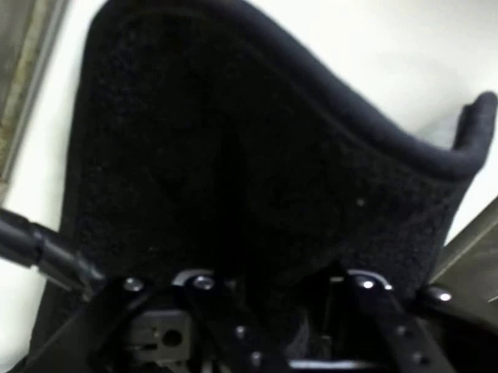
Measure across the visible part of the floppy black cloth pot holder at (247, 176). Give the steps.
True span ≈ 12.1 cm
Edge pixels: (75, 107), (442, 243)
Span in the image = √((442 − 75)² + (243 − 107)²) = 391 px
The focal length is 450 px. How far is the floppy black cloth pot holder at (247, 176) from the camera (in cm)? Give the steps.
Depth = focal length × true span / span in the image = 450 × 12.1 / 391 = 13.9 cm
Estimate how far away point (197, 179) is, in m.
0.139
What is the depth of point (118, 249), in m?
0.153
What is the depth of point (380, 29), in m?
0.130
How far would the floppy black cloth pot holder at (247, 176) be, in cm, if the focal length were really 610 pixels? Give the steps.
Depth = focal length × true span / span in the image = 610 × 12.1 / 391 = 18.9 cm
